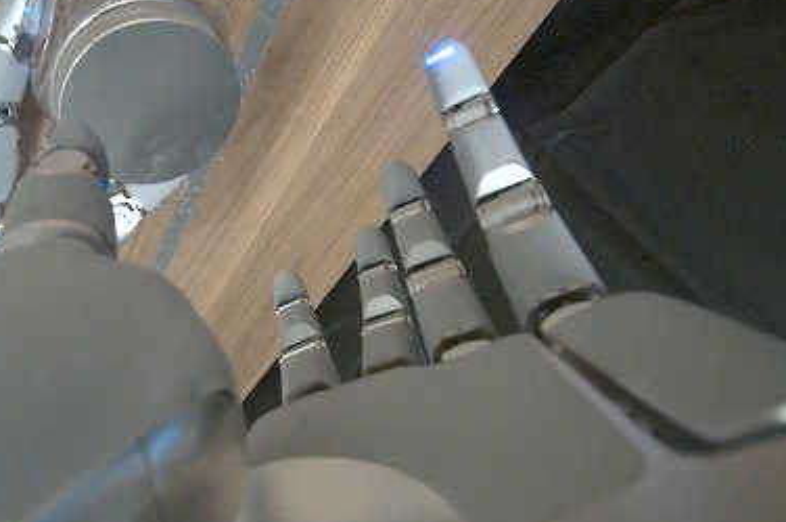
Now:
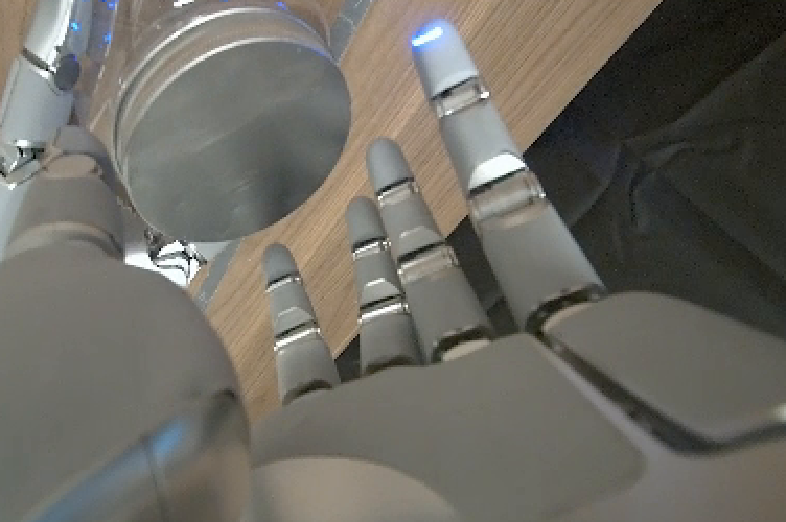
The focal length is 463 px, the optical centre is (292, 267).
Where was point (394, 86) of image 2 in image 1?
[315, 78]
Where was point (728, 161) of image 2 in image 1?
[602, 143]
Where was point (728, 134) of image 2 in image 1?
[602, 121]
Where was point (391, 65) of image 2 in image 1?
[311, 60]
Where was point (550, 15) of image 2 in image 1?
[450, 19]
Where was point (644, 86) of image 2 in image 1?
[541, 82]
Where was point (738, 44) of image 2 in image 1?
[611, 45]
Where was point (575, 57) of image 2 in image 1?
[480, 56]
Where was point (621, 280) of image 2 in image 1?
hidden
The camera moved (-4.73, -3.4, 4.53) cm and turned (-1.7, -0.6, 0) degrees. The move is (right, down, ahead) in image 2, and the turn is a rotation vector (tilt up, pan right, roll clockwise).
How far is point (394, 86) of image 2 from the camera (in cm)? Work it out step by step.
Match in image 1: (315, 78)
Lens distortion: small, but non-square pixels can throw off triangulation
Depth: about 31.3 cm
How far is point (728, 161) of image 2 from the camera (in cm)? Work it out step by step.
Match in image 1: (602, 143)
Lens distortion: small, but non-square pixels can throw off triangulation
Depth: about 30.9 cm
